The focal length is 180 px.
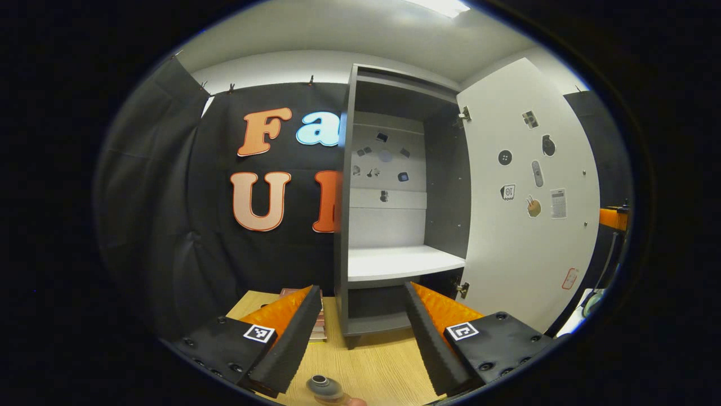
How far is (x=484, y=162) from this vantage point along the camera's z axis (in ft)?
1.229

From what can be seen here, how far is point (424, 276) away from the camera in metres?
0.632

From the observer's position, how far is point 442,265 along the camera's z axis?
0.409 metres

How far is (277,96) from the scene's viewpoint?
29.68 inches

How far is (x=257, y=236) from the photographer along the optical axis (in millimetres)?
738

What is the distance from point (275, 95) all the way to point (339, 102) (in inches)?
14.85

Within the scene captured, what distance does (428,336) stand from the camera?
0.067 meters

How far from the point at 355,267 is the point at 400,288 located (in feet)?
1.120

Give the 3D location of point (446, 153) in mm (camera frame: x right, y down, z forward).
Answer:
(308, -212, 555)

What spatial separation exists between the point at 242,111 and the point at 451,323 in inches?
46.04

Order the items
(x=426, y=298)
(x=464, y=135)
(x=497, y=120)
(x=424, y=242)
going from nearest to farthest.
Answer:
(x=426, y=298) → (x=497, y=120) → (x=464, y=135) → (x=424, y=242)

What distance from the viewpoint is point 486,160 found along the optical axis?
366 millimetres

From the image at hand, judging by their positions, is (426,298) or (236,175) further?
(236,175)

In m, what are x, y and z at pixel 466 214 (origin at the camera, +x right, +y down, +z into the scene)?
(0.312, 0.027, 0.456)

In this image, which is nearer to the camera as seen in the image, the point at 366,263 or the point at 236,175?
the point at 366,263

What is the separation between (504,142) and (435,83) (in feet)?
1.018

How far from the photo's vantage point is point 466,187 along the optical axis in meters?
0.464

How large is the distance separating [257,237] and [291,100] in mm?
828

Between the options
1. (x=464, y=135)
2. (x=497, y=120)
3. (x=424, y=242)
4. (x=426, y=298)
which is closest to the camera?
(x=426, y=298)

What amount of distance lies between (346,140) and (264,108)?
2.519ft

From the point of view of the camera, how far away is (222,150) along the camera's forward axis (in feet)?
2.310

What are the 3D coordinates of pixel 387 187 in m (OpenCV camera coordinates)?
(0.108, -0.081, 0.678)

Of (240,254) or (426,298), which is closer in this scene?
(426,298)
